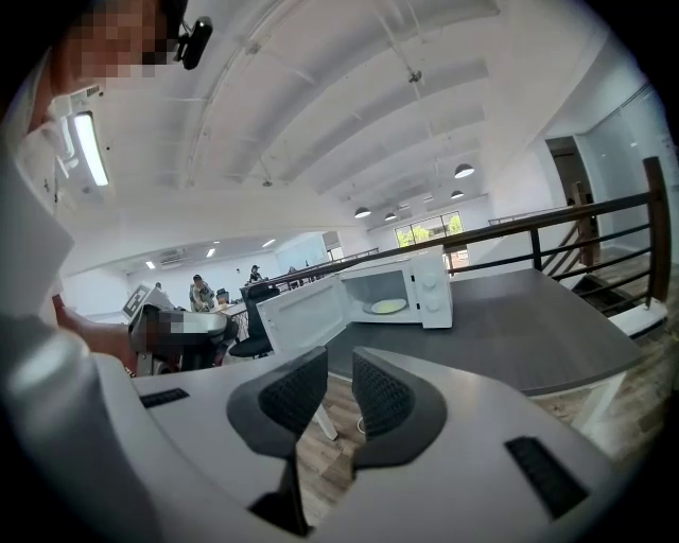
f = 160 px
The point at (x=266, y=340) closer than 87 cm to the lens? no
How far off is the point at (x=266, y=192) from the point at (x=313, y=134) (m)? roughly 2.02 m
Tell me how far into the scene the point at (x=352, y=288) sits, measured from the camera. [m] roughly 0.79 m
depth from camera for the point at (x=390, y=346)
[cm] roughly 49 cm
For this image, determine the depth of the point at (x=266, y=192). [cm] roughly 402 cm
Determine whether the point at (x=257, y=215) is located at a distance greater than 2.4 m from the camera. yes
